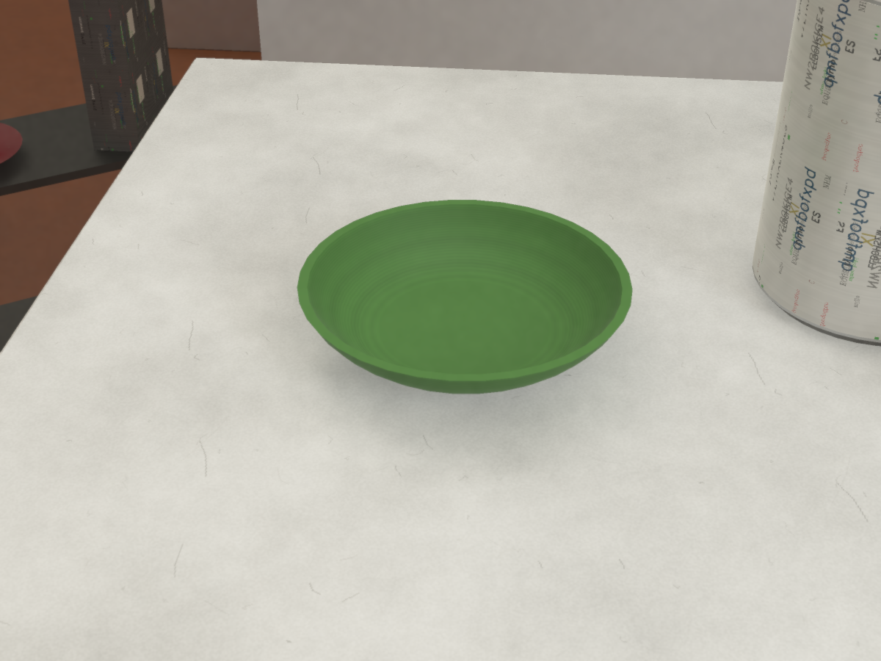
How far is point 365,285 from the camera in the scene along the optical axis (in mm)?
393

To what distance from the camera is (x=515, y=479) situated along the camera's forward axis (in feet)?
1.08

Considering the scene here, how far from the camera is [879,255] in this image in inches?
14.12

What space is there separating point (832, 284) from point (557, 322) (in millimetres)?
82

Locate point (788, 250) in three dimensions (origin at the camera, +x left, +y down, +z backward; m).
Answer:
(-0.106, -0.024, -0.379)

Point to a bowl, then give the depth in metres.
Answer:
[465,294], 0.395 metres

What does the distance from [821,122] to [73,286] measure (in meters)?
0.24

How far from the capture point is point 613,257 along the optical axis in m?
0.38

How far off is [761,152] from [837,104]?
143 mm

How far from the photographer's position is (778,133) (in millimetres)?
376

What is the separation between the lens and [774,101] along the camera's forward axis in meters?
0.53

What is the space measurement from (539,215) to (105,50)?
50.61 inches

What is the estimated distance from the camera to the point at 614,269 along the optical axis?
14.88 inches

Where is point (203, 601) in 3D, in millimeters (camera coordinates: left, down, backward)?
(56, 64, -294)

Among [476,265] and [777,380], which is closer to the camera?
[777,380]

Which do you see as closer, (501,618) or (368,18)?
(501,618)

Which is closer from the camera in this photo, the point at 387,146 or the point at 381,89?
the point at 387,146

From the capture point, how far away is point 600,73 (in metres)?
0.72
